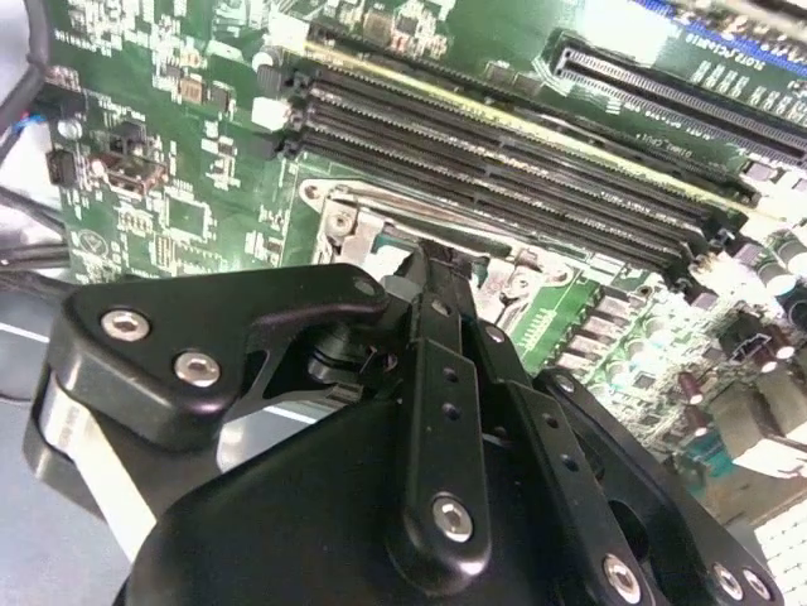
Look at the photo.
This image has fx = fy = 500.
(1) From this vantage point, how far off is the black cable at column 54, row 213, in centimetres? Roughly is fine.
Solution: 22 cm
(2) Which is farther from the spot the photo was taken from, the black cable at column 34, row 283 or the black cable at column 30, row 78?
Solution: the black cable at column 34, row 283
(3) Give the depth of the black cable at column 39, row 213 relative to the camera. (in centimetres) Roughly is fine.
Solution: 22 cm
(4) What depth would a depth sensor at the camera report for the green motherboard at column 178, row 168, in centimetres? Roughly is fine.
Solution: 18 cm
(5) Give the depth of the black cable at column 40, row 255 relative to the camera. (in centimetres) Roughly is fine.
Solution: 22 cm
